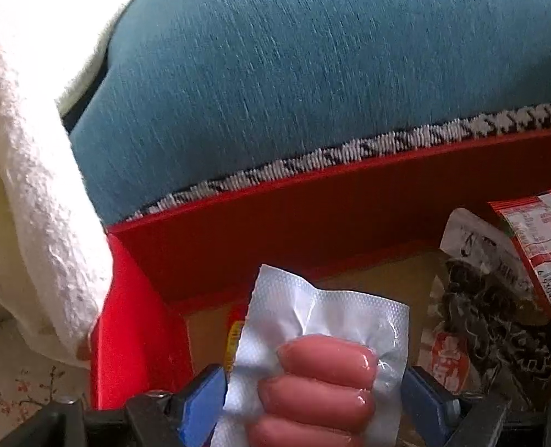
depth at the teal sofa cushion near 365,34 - 16.3 centimetres
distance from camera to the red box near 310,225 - 20.2 centimetres
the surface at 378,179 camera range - 19.0 centimetres
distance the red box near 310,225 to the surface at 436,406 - 11.7 centimetres
